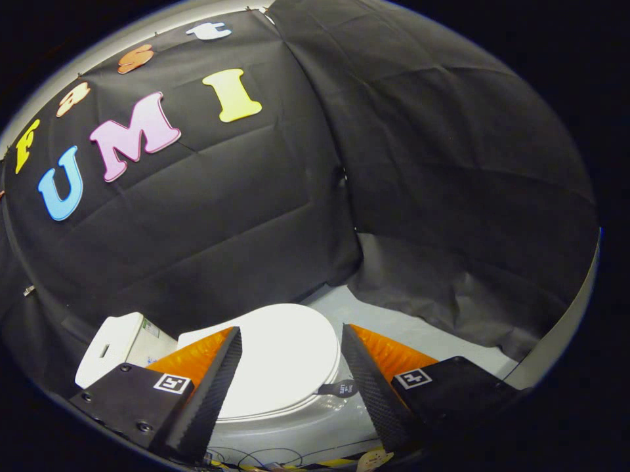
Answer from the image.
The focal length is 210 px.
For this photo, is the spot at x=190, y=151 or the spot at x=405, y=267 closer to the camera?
The spot at x=190, y=151 sits closer.

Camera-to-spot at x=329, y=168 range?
About 0.836 m from the camera.

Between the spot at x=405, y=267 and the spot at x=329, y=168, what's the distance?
That's roughly 0.560 m.

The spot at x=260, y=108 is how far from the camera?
Around 0.651 m.

